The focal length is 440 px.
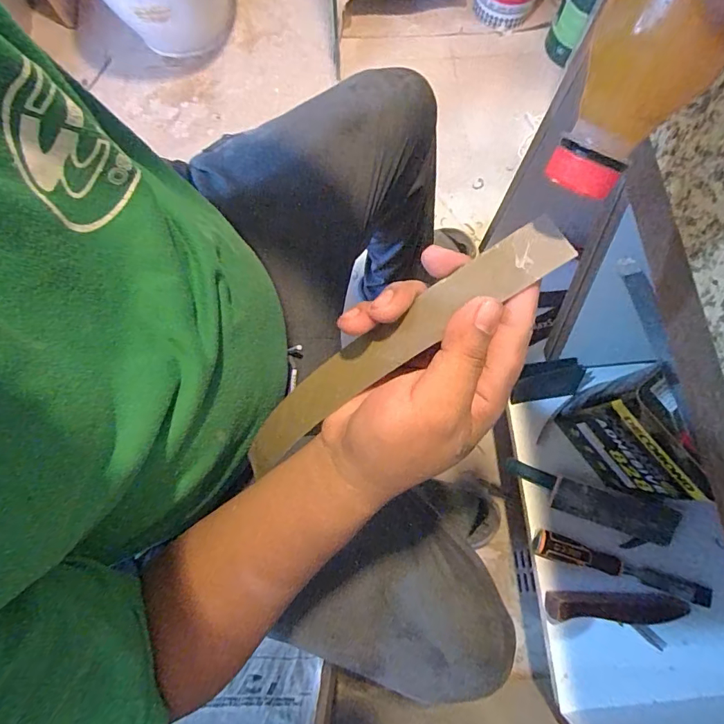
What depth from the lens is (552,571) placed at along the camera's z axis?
2.333 feet

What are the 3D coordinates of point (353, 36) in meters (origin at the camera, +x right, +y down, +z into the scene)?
(-0.023, -0.871, 1.187)

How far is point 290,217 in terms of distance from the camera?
0.480m

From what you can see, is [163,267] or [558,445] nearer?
[163,267]

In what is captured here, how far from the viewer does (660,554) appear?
2.317ft

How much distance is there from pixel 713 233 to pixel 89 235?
37.7 cm

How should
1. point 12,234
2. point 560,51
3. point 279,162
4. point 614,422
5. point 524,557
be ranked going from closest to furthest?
1. point 12,234
2. point 279,162
3. point 614,422
4. point 524,557
5. point 560,51

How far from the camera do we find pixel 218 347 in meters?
0.313

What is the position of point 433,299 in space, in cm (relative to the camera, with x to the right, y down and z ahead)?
(3.8, -3.4, 23.7)

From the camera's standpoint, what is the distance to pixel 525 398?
30.37 inches

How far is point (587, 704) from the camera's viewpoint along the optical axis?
64.7 cm

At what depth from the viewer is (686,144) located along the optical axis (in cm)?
29.7

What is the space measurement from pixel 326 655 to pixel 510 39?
58.54 inches

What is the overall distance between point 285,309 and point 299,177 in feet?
0.497

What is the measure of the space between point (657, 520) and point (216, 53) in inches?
56.68

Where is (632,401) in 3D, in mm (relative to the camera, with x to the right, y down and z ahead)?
(336, 48, 550)

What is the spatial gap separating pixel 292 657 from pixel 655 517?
0.586 m

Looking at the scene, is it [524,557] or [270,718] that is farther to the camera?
[524,557]

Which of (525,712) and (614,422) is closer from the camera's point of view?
(614,422)

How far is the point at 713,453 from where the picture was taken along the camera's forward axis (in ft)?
1.105

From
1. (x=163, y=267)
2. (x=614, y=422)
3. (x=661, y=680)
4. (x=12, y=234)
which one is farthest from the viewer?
(x=661, y=680)

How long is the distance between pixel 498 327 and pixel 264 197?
1.151 ft

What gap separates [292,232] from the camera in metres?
0.478
